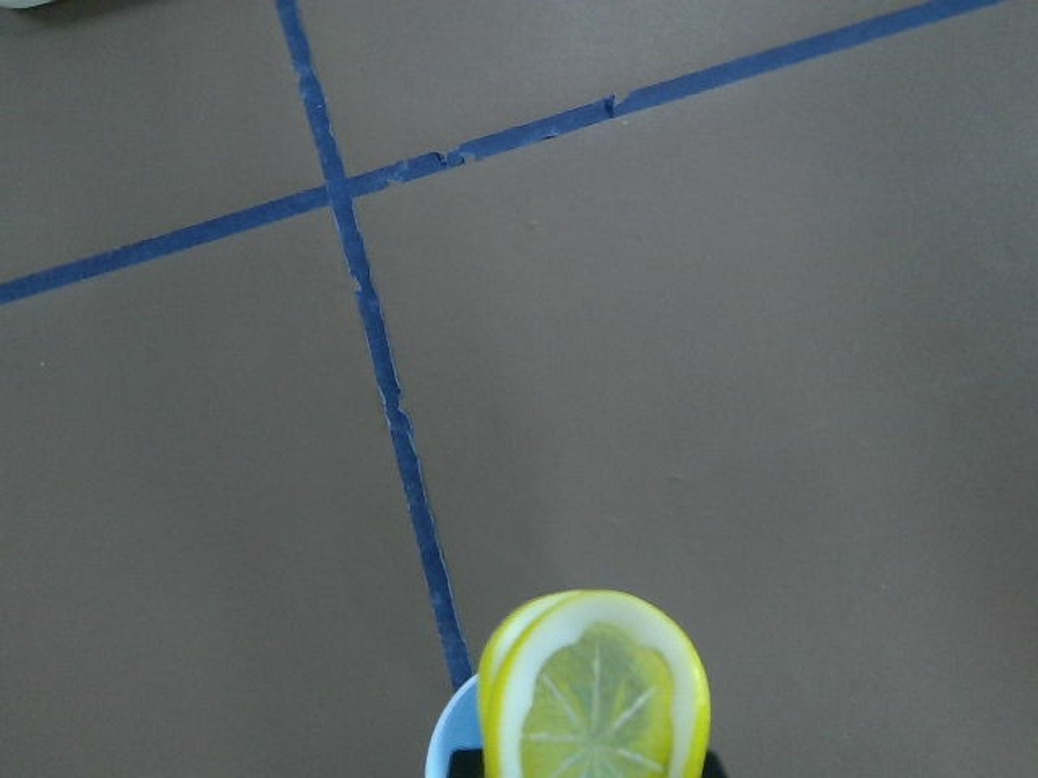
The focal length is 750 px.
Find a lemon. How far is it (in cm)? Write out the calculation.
Position in the image: (592, 681)
Edge pixels: (479, 683), (706, 683)
Size in the image = 706 - 479 = 227 px
Real size ≈ 4.3 cm
Distance = focal length · real size / size in the image = 750 · 4.3 / 227 = 14.2 cm
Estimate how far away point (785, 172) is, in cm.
32.8
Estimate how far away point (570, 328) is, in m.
0.326
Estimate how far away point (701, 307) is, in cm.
32.3
